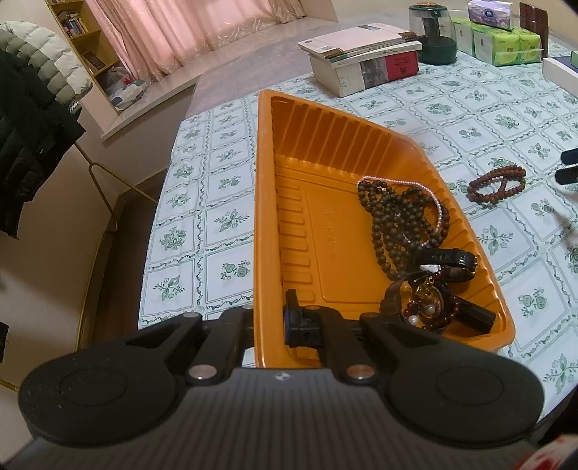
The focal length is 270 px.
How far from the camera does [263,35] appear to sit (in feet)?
4.401

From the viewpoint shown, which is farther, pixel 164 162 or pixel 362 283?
pixel 164 162

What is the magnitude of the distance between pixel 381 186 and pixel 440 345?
0.250 m

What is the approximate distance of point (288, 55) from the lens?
81.5cm

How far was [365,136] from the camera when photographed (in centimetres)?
28.6

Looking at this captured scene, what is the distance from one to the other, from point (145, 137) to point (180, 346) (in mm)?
1580

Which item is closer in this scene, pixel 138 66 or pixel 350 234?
pixel 350 234

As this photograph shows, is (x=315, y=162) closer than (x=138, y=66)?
Yes

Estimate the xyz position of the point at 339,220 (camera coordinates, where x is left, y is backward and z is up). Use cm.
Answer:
(-5.4, -25.0, 0.8)

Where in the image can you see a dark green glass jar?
(432, 31)

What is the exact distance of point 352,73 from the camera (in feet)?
1.550

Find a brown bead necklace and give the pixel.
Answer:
(497, 182)

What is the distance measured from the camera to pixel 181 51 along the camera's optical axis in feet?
5.093

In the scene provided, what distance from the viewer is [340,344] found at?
0.072 m

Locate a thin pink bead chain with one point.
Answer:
[439,206]

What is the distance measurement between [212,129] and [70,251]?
103.0 cm

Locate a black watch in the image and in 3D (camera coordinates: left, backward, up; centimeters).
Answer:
[451,262], at (-13.4, -18.2, -2.6)

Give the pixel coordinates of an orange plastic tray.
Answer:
(289,152)

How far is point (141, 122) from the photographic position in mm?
1271

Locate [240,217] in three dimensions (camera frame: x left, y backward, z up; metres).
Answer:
(0.058, -0.373, 0.017)

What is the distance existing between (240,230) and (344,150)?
0.169 metres

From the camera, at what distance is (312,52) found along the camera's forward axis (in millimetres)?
479
